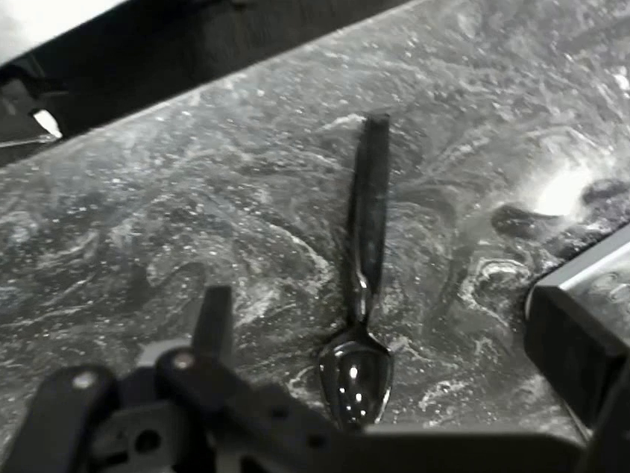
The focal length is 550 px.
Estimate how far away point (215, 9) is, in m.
1.23
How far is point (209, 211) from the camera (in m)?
0.37
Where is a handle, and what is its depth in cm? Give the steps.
Location: (372, 164)
Edge pixels: (360, 323), (374, 115)
Size in the image = √((374 - 360)² + (323 - 115)²) = 208 px
Real size ≈ 14.5 cm
Depth = focal length × real size / size in the image = 550 × 14.5 / 208 = 38.3 cm
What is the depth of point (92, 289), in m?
0.38
